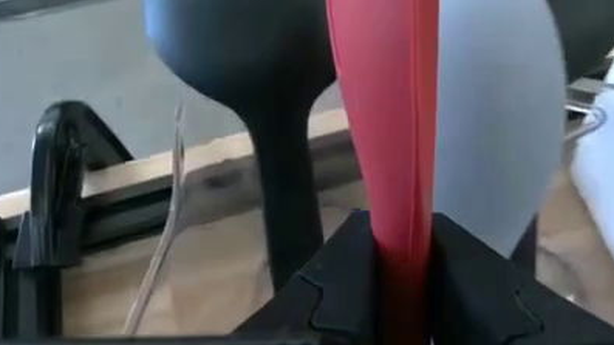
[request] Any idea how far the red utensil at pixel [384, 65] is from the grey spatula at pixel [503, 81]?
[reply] approx. 0.057 metres
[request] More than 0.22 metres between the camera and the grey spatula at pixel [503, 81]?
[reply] no
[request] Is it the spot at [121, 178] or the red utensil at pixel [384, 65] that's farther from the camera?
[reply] the spot at [121, 178]
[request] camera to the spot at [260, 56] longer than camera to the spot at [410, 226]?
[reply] yes
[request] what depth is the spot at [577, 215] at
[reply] approx. 0.227 metres
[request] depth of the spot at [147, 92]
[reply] approx. 1.321 metres
